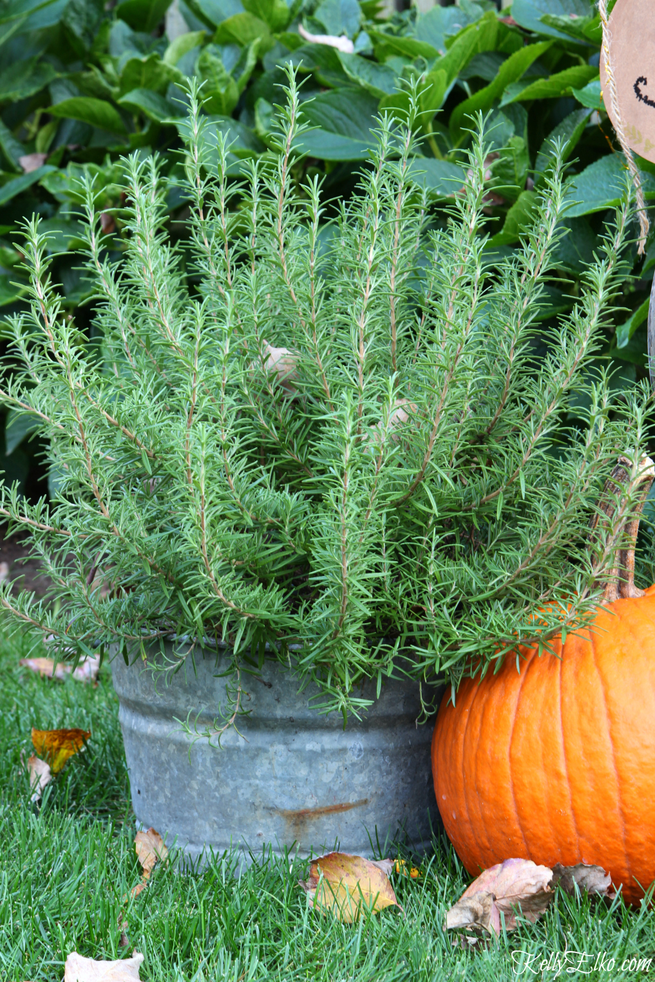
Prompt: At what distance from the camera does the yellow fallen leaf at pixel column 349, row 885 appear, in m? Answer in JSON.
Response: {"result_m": 1.547}

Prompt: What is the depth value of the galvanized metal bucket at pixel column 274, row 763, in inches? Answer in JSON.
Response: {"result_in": 62.9}

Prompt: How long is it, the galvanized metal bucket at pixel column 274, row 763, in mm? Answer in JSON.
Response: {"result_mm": 386}

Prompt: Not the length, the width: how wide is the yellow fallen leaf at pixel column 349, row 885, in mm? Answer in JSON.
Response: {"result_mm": 80}

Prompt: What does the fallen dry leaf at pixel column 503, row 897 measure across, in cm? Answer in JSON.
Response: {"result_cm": 7.3}

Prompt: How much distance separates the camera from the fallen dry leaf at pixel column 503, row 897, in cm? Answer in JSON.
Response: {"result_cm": 148.0}

